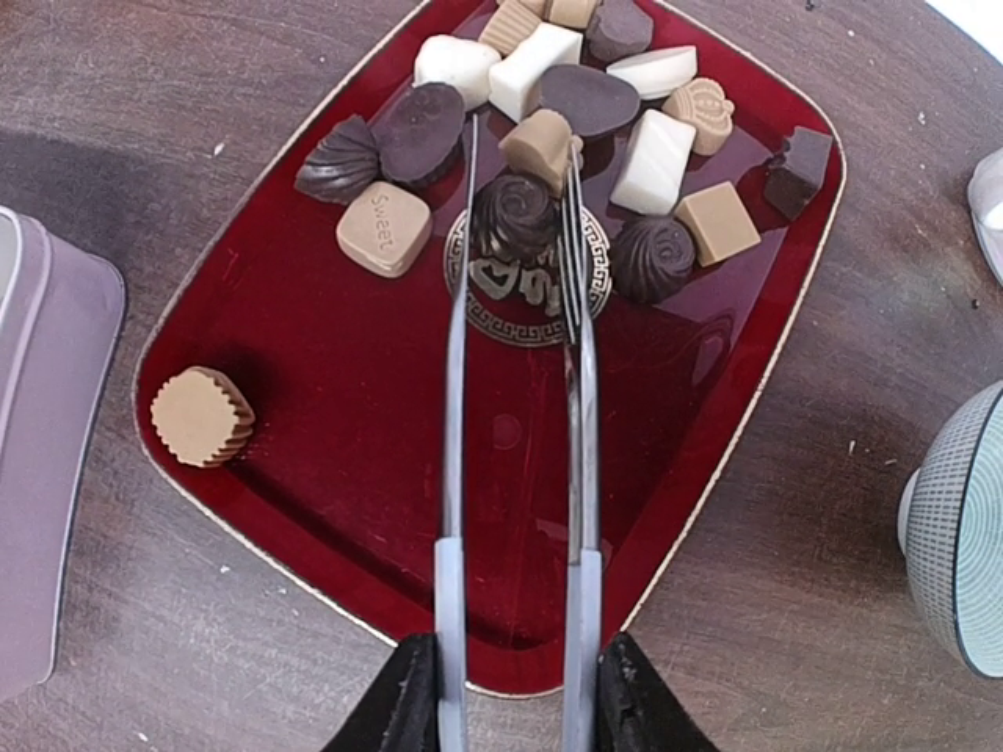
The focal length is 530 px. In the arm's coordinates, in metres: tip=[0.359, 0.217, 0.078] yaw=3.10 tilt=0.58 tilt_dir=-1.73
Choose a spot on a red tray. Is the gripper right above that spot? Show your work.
Red tray: pixel (333, 348)
Going straight down, the gripper lands at: (501, 581)
Gap right in the image ≈ -0.053 m
Gap up in the image ≈ 0.073 m
Image right, in the arm's axes = (cos(yaw), sin(yaw)) = (cos(3.10), sin(3.10)) = (-0.999, 0.042)
Image up, in the arm's axes = (-sin(yaw), cos(yaw)) = (-0.042, -0.999)
Move = gap right × image right + gap up × image up = -0.053 × (-0.999, 0.042) + 0.073 × (-0.042, -0.999) = (0.050, -0.075) m
New position = tip + move = (0.359, 0.217) + (0.050, -0.075) = (0.409, 0.142) m
Distance to move = √(0.050² + (-0.075)²) = 0.090 m
Lined up (within 0.02 m)? 0.090 ≥ 0.02, so no
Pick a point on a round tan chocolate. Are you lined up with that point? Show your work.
Round tan chocolate: pixel (204, 419)
Going straight down, the gripper lands at: (501, 581)
Gap right in the image ≈ -0.087 m
Gap up in the image ≈ 0.048 m
Image right, in the arm's axes = (cos(yaw), sin(yaw)) = (cos(3.10), sin(3.10)) = (-0.999, 0.042)
Image up, in the arm's axes = (-sin(yaw), cos(yaw)) = (-0.042, -0.999)
Move = gap right × image right + gap up × image up = -0.087 × (-0.999, 0.042) + 0.048 × (-0.042, -0.999) = (0.085, -0.052) m
New position = tip + move = (0.359, 0.217) + (0.085, -0.052) = (0.444, 0.165) m
Distance to move = √(0.085² + (-0.052)²) = 0.100 m
Lined up (within 0.02 m)? 0.100 ≥ 0.02, so no
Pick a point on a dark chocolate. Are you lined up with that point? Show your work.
Dark chocolate: pixel (339, 168)
Going straight down, the gripper lands at: (501, 581)
Gap right in the image ≈ -0.048 m
Gap up in the image ≈ 0.122 m
Image right, in the arm's axes = (cos(yaw), sin(yaw)) = (cos(3.10), sin(3.10)) = (-0.999, 0.042)
Image up, in the arm's axes = (-sin(yaw), cos(yaw)) = (-0.042, -0.999)
Move = gap right × image right + gap up × image up = -0.048 × (-0.999, 0.042) + 0.122 × (-0.042, -0.999) = (0.043, -0.124) m
New position = tip + move = (0.359, 0.217) + (0.043, -0.124) = (0.402, 0.093) m
Distance to move = √(0.043² + (-0.124)²) = 0.131 m
Lined up (within 0.02 m)? 0.131 ≥ 0.02, so no
